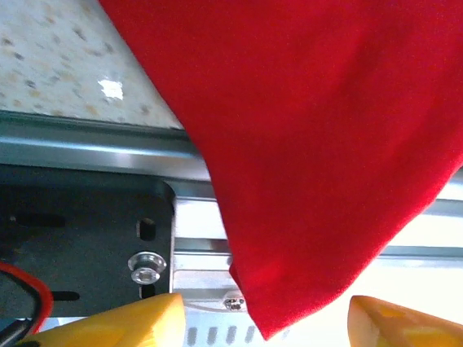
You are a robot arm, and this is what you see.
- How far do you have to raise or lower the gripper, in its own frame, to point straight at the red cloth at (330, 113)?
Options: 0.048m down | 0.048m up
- 0.048m up
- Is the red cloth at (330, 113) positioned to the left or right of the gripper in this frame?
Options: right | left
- right
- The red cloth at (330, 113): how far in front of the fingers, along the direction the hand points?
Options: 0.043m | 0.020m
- 0.043m
